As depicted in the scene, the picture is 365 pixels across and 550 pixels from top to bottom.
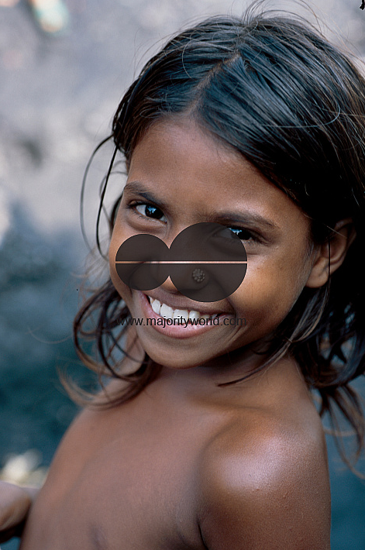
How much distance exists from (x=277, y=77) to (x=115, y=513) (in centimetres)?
84

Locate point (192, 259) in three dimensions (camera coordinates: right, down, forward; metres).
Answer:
(0.02, -0.03, 0.93)

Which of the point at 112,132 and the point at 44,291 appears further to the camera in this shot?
the point at 44,291

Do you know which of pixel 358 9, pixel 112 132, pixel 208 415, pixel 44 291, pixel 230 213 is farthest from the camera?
pixel 44 291

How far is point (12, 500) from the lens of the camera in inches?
50.7

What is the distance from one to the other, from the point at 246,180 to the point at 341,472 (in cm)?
155

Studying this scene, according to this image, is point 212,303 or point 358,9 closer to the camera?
point 212,303

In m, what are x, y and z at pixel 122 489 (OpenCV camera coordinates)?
(-0.11, 0.41, 1.06)

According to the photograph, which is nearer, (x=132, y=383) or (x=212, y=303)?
(x=212, y=303)

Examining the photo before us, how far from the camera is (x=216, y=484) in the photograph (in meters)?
0.89

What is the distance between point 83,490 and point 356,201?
2.60ft

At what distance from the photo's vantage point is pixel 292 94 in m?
0.91

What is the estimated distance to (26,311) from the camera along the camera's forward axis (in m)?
2.57

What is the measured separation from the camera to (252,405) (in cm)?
101

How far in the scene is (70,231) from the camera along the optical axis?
9.26 ft

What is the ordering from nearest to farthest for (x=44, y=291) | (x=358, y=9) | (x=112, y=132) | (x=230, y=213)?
(x=230, y=213) < (x=112, y=132) < (x=358, y=9) < (x=44, y=291)

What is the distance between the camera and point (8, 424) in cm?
225

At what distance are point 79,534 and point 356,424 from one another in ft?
2.54

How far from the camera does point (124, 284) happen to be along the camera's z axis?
42.4 inches

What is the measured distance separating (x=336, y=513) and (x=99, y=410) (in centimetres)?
113

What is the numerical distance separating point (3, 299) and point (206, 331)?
71.7 inches

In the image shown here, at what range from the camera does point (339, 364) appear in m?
1.49

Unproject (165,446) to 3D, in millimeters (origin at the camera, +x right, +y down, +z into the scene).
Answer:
(-32, 327, 1050)
